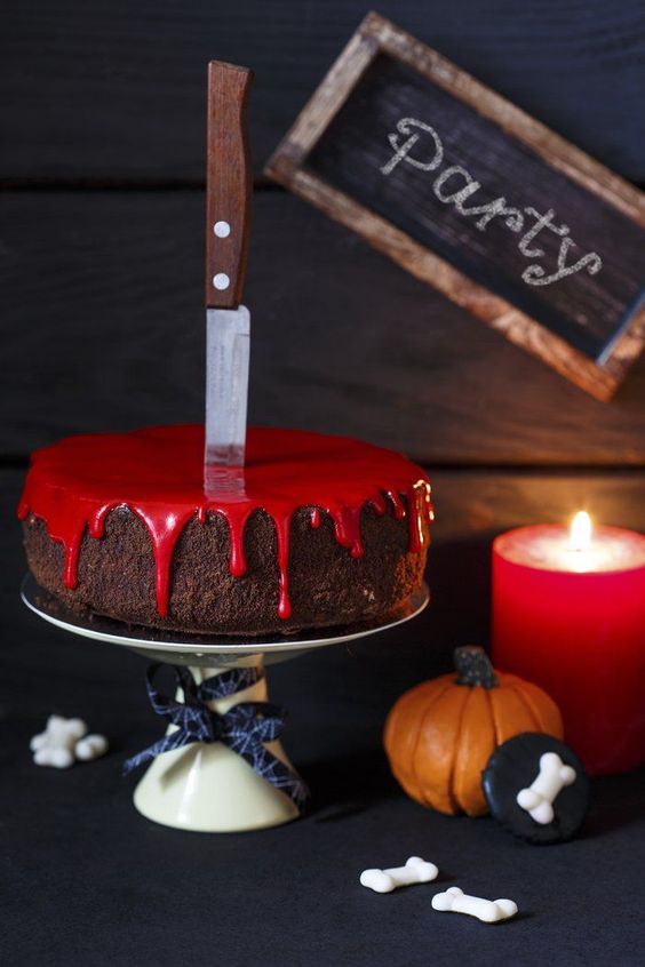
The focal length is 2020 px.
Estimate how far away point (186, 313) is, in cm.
99.8
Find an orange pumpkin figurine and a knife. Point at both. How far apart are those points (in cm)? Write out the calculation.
Orange pumpkin figurine: pixel (462, 730), depth ≈ 90.5 cm
Knife: pixel (228, 266), depth ≈ 85.8 cm
Offset in the image plane ≈ 22.7 cm
Depth offset = 90.5 - 85.8 = 4.7 cm
Straight-line distance = √(offset in the image plane² + depth offset²) = √(22.7² + 4.7²) = 23.2 cm
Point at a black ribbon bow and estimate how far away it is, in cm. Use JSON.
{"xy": [224, 726], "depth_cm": 91.2}
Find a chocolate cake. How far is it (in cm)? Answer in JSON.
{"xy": [228, 535], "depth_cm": 82.2}
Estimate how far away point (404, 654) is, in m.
1.029
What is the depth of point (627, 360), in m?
0.982
